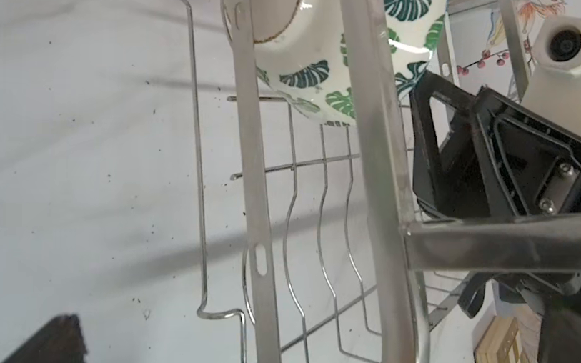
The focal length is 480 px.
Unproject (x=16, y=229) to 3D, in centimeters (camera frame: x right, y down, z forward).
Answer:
(-11.3, 1.6, 21.4)

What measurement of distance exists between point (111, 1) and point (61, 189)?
9.5 cm

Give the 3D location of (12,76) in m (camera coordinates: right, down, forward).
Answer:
(-0.121, -0.044, 0.212)

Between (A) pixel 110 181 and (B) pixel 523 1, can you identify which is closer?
(A) pixel 110 181

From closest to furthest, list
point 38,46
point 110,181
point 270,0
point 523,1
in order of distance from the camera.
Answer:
point 270,0 < point 38,46 < point 110,181 < point 523,1

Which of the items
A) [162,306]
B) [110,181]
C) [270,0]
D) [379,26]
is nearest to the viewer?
[379,26]

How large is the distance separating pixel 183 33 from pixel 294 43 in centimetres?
11.9

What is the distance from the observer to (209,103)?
30.7cm

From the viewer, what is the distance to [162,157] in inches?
10.85

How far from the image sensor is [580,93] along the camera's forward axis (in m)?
0.27

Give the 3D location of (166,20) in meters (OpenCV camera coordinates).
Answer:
(-0.074, -0.090, 0.280)

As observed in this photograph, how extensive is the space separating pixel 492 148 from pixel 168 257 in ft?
0.57

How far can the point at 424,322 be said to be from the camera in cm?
16.3

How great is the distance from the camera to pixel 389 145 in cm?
15.6

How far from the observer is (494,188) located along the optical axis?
22.7cm

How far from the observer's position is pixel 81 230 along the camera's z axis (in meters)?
0.24

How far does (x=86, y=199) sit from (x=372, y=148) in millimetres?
148

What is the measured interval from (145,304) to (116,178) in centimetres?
6.1

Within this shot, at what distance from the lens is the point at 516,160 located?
0.820 ft

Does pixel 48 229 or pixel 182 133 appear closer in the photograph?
pixel 48 229

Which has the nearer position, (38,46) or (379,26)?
(379,26)

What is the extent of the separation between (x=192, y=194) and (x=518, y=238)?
7.69 inches

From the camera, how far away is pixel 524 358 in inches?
28.66
